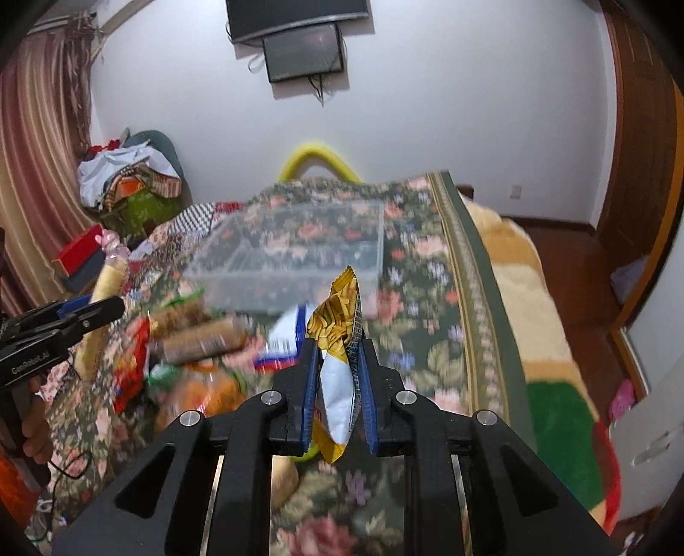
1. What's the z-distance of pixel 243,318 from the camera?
Estimated at 33.4cm.
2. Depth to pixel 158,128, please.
It's roughly 124.2cm from the lens.
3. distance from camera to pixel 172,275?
I'd say 42.8cm.
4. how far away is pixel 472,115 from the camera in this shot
Close to 108.1cm.
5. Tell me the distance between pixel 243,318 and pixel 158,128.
That's roughly 176.2cm.
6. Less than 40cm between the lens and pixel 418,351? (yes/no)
Yes
